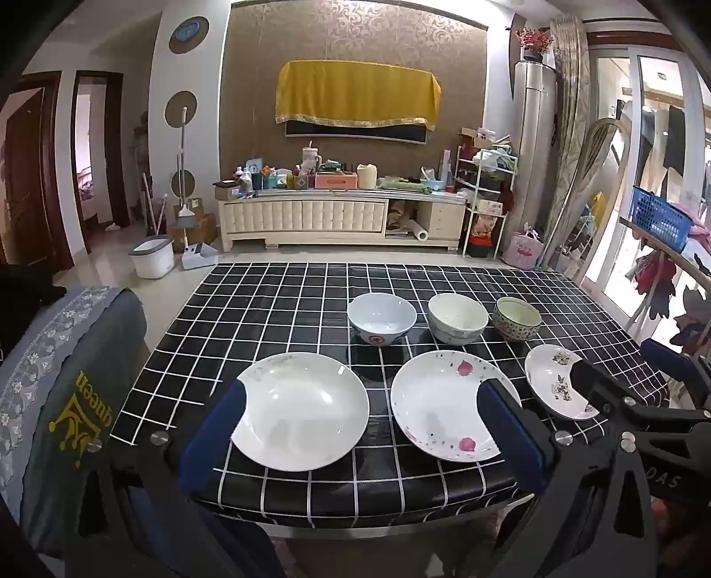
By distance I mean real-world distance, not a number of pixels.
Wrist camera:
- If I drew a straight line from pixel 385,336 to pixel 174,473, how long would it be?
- 1.2 ft
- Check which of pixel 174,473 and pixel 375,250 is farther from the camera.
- pixel 375,250
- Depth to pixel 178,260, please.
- 5.3 ft
